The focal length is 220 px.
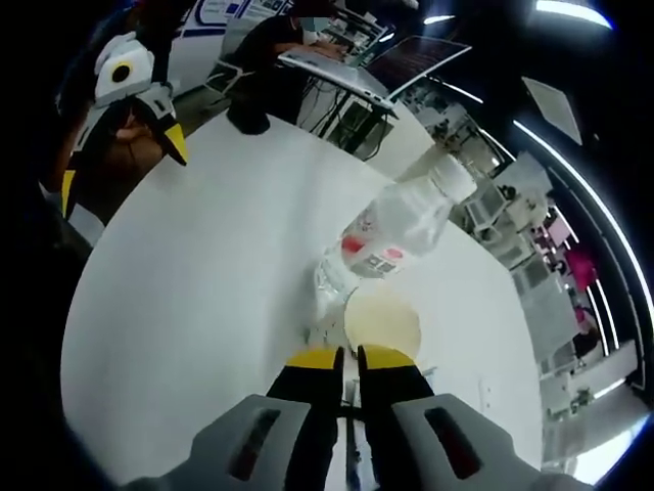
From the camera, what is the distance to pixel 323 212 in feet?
0.994

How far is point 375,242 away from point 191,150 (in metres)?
0.277

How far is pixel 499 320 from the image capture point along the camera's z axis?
480 mm

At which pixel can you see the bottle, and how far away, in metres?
[393, 237], 0.153 metres

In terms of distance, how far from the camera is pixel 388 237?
155 millimetres

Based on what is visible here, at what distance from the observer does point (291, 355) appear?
176 millimetres

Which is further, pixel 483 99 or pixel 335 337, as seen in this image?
pixel 483 99

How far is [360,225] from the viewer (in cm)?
17.6

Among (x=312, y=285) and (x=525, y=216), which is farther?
(x=525, y=216)

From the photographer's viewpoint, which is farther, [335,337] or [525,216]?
[525,216]

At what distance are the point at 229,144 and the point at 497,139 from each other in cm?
531.8

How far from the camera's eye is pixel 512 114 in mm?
3052

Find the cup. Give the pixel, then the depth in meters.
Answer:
[383,319], 0.142 meters

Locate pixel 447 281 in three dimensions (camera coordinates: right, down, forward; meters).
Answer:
(0.197, 0.065, 0.404)

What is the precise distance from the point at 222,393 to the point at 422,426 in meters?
0.159

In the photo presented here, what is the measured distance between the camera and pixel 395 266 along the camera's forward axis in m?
0.169

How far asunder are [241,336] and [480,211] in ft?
9.082

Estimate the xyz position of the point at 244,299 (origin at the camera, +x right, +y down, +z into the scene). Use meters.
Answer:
(-0.096, 0.046, 0.179)

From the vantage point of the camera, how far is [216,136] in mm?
257
